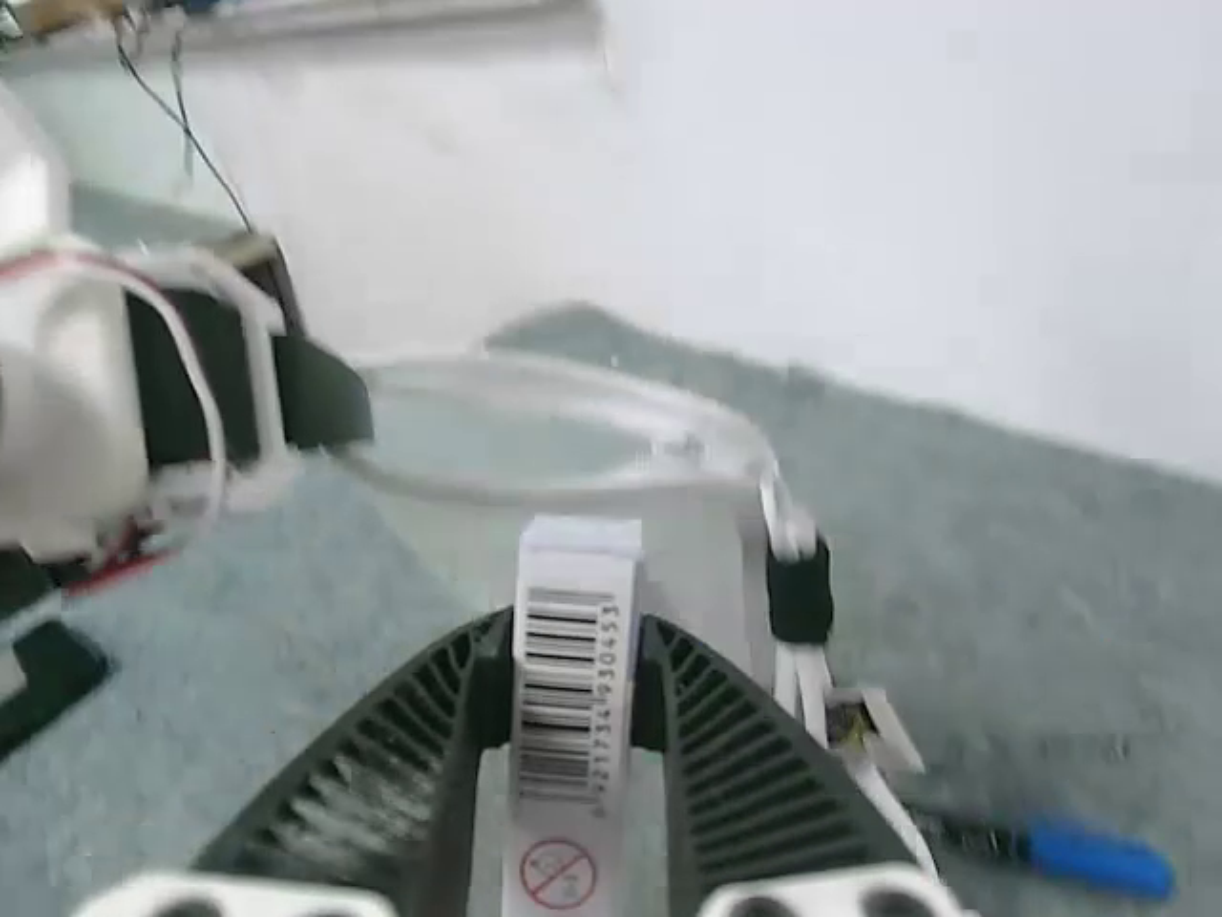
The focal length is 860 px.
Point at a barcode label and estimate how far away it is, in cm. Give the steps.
Pixel: (568, 717)
Endpoints: (513, 716), (631, 721)
Size in pixels = √((631 − 513)² + (721 − 716)²) = 118 px
Real size ≈ 1.6 cm
Depth = focal length × real size / size in pixels = 860 × 1.6 / 118 = 11.7 cm
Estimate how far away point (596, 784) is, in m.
0.122
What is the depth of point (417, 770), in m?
0.092
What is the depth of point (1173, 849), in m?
0.278
